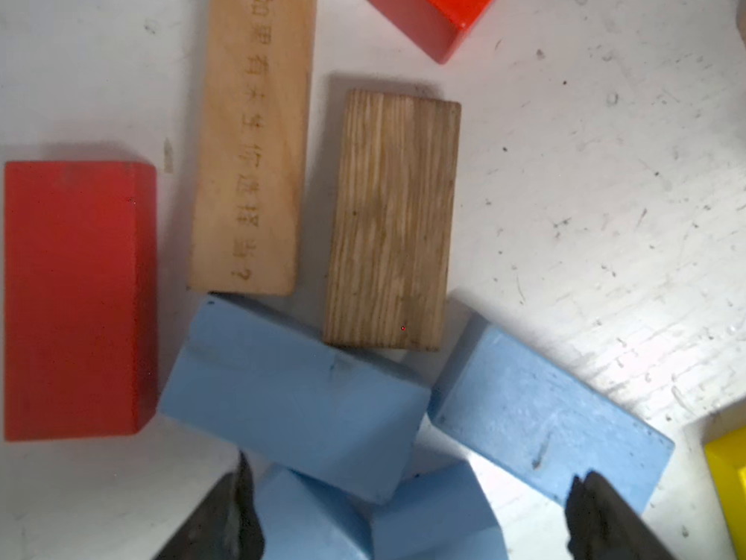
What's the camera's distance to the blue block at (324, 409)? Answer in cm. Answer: 12cm
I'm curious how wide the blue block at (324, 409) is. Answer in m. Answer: 0.03m
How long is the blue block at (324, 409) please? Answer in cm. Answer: 6cm
